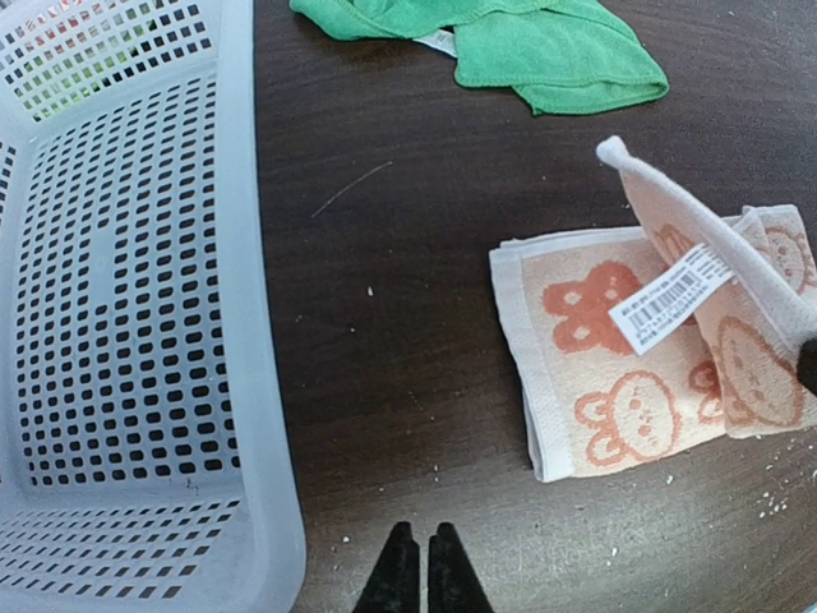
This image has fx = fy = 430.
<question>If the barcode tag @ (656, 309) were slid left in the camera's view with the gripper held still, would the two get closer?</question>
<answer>yes</answer>
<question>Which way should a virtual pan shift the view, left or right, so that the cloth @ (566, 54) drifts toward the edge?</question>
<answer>left</answer>
